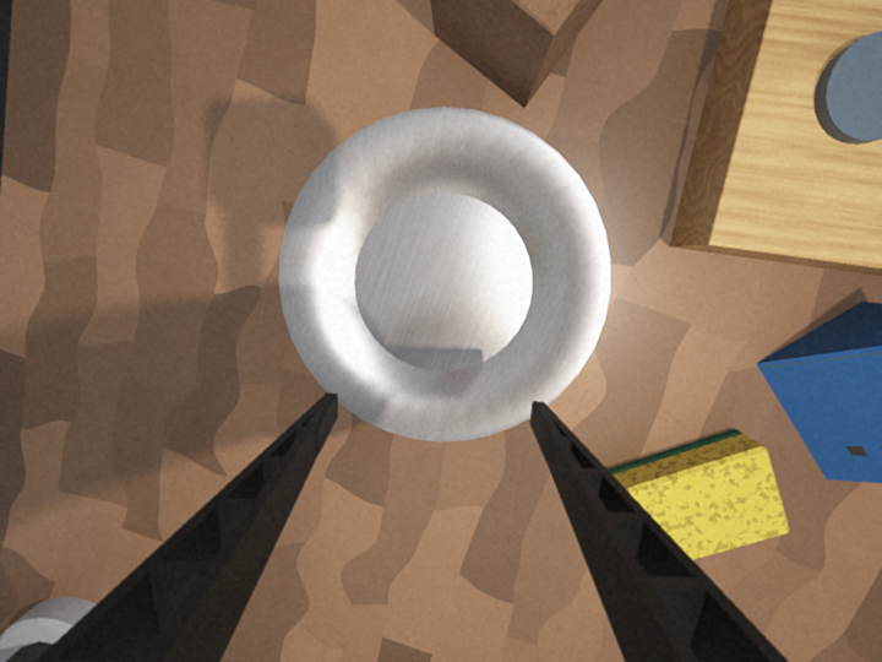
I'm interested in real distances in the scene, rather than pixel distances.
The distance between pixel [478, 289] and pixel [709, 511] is 0.18 m.
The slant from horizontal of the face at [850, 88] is 0 degrees.
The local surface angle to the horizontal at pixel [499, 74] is 90 degrees.
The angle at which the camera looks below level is 79 degrees.
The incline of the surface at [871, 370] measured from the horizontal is 49 degrees.
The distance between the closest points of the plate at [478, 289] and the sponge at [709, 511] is 0.06 m.
